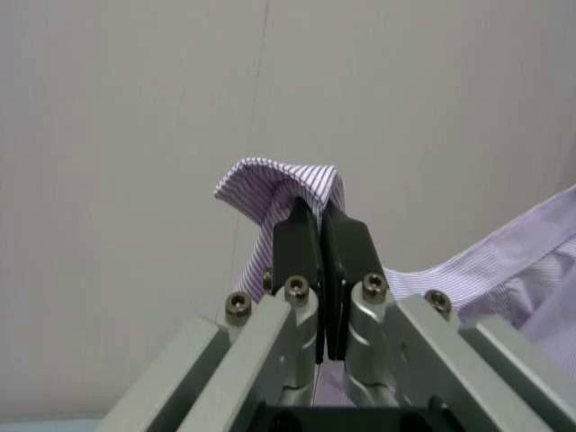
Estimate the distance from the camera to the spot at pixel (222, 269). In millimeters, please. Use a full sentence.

The distance from the camera to the spot at pixel (222, 269) is 506 millimeters.

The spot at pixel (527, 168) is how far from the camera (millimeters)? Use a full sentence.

The spot at pixel (527, 168) lies at roughly 649 millimeters from the camera.

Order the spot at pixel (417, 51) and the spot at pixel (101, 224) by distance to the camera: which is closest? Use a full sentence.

Of the spot at pixel (417, 51) and the spot at pixel (101, 224), the camera is closer to the spot at pixel (101, 224).

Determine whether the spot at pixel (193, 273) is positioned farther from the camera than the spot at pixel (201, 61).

yes

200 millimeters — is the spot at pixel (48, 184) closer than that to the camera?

no

